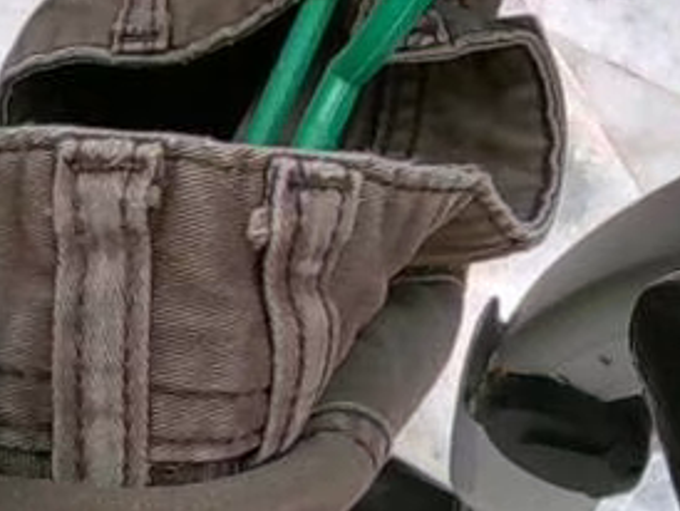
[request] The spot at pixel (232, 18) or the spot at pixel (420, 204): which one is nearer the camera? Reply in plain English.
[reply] The spot at pixel (420, 204), I think.
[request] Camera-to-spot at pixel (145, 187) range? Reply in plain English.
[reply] Around 111 mm.
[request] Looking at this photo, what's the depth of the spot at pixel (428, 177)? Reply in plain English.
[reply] Estimated at 120 mm.
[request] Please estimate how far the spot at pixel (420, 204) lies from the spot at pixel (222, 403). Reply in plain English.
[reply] About 34 mm apart.
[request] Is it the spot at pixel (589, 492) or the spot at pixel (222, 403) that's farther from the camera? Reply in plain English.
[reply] The spot at pixel (589, 492), by depth.
